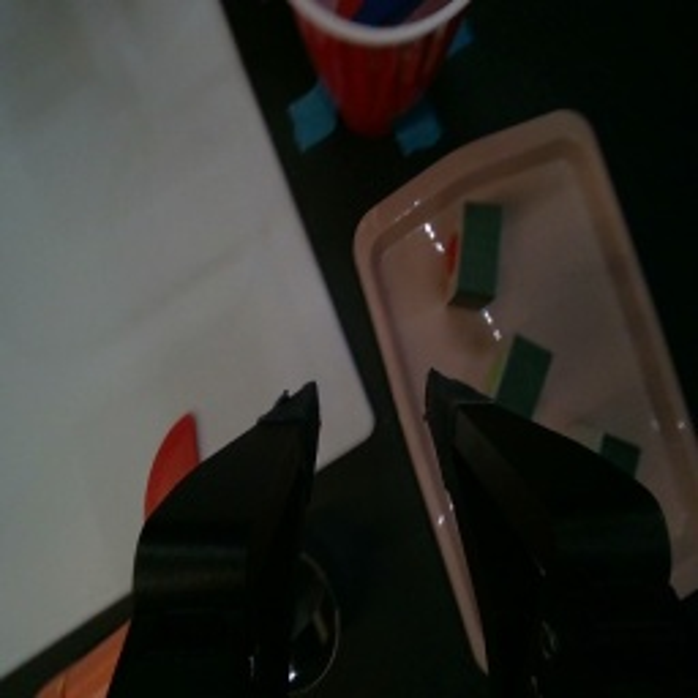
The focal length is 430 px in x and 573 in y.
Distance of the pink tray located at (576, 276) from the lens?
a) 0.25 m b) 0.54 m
a) 0.25 m
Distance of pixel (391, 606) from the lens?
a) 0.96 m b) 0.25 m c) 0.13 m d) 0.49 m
b) 0.25 m
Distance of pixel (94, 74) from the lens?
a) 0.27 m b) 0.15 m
a) 0.27 m
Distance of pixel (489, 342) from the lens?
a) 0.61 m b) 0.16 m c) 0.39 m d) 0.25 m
d) 0.25 m
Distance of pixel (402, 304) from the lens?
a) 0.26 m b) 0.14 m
a) 0.26 m
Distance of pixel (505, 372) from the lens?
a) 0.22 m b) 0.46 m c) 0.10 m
a) 0.22 m
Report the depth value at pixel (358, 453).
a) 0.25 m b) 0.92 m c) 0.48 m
a) 0.25 m
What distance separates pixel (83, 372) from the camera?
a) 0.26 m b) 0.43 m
a) 0.26 m
